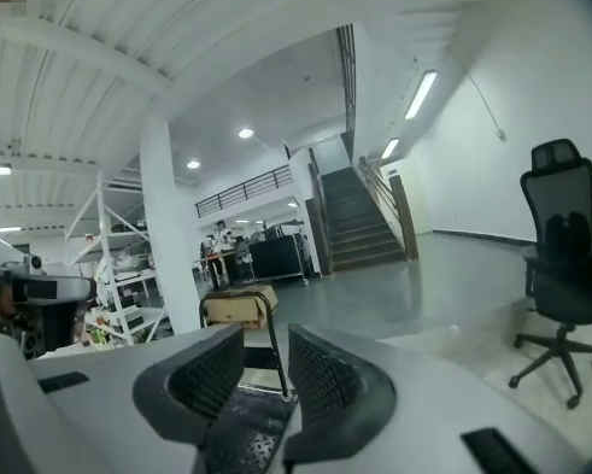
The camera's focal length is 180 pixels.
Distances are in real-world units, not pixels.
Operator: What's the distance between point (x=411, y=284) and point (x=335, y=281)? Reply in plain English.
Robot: distance from point (x=411, y=284) to point (x=335, y=281) is roughly 3.3 ft
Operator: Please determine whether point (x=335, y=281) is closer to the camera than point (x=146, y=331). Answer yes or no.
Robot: no
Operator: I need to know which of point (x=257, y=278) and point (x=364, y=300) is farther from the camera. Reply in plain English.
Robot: When point (x=257, y=278) and point (x=364, y=300) are compared by camera distance, the farther is point (x=257, y=278).
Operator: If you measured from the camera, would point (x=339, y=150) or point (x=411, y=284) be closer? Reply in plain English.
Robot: Measured from the camera, the closer of point (x=339, y=150) and point (x=411, y=284) is point (x=411, y=284).
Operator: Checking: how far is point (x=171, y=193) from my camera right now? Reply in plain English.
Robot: Point (x=171, y=193) lies at roughly 5.0 ft from the camera.
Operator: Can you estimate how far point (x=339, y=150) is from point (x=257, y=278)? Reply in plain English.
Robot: The distance separating point (x=257, y=278) and point (x=339, y=150) is roughly 23.8 ft.
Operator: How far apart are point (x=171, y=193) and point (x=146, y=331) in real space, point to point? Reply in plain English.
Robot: Between point (x=171, y=193) and point (x=146, y=331), the distance is 4.9 ft.
